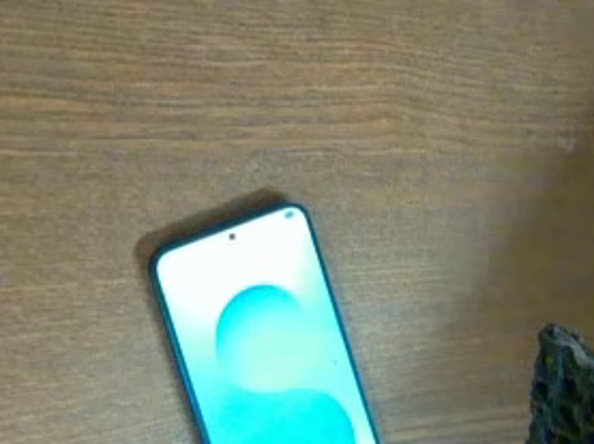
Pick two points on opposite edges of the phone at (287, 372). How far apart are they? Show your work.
Real size ≈ 7.3 cm
Edge pixels: (192, 402), (347, 354)
Size in pixels = sqrt((347 - 192)^2 + (402 - 354)^2) = 162 px
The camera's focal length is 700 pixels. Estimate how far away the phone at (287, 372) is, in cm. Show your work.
Distance from the camera = focal length * real size / size in pixels = 700 * 7.3 / 162 = 31.5 cm
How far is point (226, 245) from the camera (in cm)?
29.8
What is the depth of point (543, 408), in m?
0.09
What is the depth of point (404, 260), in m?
0.34
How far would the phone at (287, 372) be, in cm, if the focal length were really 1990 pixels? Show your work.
Distance from the camera = focal length * real size / size in pixels = 1990 * 7.3 / 162 = 89.7 cm
